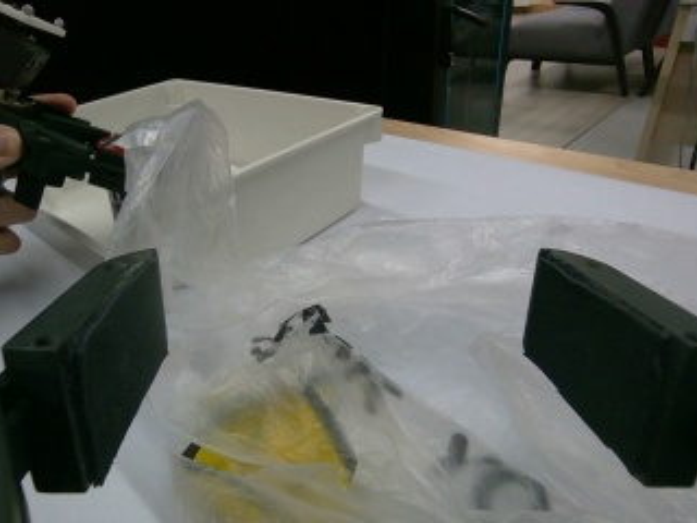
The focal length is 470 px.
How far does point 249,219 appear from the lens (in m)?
0.304

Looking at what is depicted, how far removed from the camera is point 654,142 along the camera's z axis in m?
1.393

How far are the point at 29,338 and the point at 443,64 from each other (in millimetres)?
1667

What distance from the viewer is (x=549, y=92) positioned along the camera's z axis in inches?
123.98

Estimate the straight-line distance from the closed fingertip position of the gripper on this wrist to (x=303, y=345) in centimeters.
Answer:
8.9

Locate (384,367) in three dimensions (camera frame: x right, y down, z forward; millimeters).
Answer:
(18, 55, 248)

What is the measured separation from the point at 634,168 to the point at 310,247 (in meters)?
0.396

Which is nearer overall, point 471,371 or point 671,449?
point 671,449

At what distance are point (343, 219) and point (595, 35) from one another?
10.234 feet

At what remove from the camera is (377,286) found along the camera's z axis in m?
0.213

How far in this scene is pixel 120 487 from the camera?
7.79 inches

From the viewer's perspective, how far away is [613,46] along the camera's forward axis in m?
2.822

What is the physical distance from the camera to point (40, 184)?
28.6 cm

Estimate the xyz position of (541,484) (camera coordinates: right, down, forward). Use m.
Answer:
(0.067, 0.079, 0.170)

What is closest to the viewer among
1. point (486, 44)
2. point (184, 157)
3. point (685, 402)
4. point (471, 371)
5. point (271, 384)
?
point (685, 402)

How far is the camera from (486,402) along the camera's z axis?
8.88 inches

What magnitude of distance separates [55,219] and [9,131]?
4.90 inches

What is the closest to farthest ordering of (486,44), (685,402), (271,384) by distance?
(685,402), (271,384), (486,44)

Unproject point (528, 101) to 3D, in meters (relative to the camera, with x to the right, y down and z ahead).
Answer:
(1.107, -0.992, 2.995)

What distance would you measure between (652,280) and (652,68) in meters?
3.641

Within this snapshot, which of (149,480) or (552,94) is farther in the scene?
(552,94)

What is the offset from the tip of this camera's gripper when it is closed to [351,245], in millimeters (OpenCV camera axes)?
(0, -16, 114)

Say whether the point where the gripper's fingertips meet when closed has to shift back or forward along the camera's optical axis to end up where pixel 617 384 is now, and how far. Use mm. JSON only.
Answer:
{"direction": "back", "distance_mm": 33}

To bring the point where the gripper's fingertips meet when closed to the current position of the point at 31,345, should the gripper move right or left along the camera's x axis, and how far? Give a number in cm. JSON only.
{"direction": "left", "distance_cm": 4.5}

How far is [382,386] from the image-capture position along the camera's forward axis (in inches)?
6.78

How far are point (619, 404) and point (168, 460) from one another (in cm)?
19.1

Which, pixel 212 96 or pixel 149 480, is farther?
pixel 212 96
